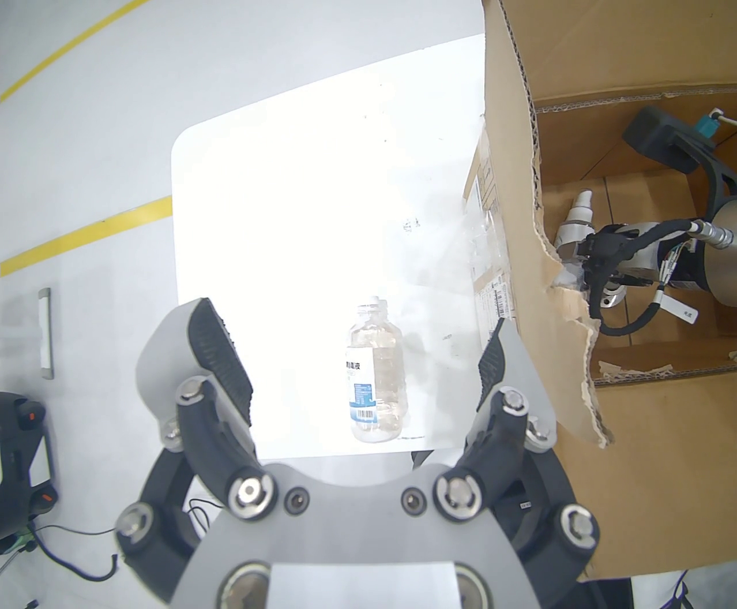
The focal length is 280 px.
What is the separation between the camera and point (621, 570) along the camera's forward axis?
0.179 metres

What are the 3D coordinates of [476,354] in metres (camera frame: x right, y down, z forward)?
(0.146, 0.067, 0.375)

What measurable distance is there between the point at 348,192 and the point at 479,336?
0.286 meters

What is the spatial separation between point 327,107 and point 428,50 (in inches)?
7.08

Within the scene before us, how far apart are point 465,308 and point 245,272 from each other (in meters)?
0.347

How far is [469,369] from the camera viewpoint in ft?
1.230

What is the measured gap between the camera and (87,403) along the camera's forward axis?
47.26 inches

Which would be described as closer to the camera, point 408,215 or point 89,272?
point 408,215

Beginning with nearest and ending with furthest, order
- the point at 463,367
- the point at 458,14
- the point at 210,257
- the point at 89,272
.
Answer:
the point at 463,367 → the point at 210,257 → the point at 458,14 → the point at 89,272

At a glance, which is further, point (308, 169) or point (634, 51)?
point (308, 169)

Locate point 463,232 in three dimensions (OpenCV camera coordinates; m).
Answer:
(0.133, -0.101, 0.388)

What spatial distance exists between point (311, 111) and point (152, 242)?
1.208m

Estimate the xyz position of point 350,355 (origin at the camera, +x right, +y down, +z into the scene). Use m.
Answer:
(-0.016, 0.048, 0.259)

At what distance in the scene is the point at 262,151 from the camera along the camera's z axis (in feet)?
1.514

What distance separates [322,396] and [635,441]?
1.150ft

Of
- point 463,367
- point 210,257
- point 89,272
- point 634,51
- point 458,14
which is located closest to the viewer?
point 634,51

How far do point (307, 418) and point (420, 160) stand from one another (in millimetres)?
424

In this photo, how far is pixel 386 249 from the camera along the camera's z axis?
407mm

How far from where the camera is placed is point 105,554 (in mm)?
1113

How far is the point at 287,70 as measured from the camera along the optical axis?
1.241 metres

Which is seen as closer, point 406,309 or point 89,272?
point 406,309

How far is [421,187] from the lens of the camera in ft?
1.324

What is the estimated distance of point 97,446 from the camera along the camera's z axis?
117.1 centimetres
